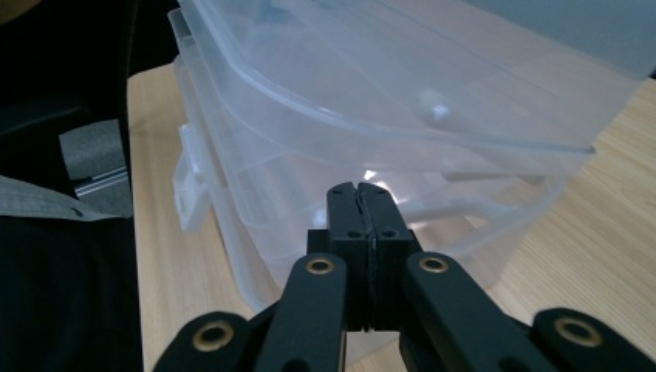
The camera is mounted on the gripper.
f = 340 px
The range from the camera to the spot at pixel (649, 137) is 335 mm.
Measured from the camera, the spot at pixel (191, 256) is 296 mm away.
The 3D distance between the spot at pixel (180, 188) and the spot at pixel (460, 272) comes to 256 mm.
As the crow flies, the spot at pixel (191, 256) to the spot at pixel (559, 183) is 338 mm.
